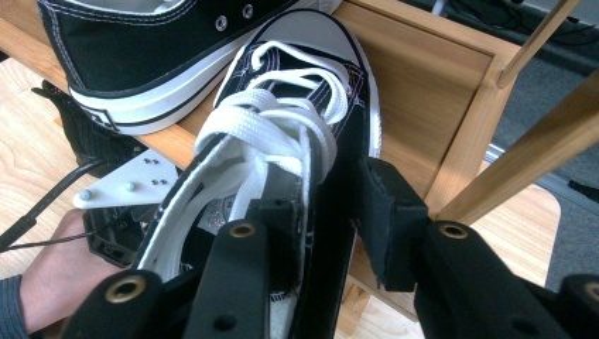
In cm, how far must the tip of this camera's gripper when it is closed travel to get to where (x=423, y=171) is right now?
9.6

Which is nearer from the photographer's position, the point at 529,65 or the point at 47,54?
the point at 47,54

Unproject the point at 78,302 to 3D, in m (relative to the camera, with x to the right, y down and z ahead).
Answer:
(-0.185, 0.113, 0.256)

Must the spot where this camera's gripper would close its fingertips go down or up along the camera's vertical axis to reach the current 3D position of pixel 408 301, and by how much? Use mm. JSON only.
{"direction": "down", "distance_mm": 50}

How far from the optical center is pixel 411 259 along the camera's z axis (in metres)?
0.078

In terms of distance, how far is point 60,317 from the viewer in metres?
0.255

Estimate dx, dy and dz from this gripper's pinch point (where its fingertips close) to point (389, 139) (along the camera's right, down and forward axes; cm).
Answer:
(4.9, -2.6, 8.3)

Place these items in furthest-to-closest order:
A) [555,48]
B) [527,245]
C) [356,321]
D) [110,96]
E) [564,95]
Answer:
[555,48] > [564,95] > [527,245] > [356,321] > [110,96]

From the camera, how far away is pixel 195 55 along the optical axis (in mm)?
174

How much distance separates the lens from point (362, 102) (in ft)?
0.500

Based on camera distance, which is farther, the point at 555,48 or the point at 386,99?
the point at 555,48

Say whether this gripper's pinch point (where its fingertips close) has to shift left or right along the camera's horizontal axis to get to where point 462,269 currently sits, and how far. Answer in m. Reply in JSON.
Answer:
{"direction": "right", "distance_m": 0.023}

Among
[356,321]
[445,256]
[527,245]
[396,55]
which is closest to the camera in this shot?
[445,256]

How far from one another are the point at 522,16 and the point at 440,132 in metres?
1.977

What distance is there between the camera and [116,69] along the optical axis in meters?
0.152

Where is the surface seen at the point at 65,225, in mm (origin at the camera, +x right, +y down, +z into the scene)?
(-202, 49, 264)

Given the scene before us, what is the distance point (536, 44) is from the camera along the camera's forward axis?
0.187 m

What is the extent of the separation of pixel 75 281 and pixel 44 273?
0.080 feet

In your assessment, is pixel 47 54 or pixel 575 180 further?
pixel 575 180

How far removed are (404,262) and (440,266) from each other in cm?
1.6

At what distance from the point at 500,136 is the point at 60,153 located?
1407mm

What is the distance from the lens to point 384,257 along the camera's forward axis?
0.261 ft

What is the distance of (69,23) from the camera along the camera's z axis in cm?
13.1

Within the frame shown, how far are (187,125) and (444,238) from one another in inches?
6.55

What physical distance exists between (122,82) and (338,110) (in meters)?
0.111

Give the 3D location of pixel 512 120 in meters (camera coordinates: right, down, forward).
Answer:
(0.894, -0.202, 1.278)

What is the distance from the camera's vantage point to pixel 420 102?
0.212m
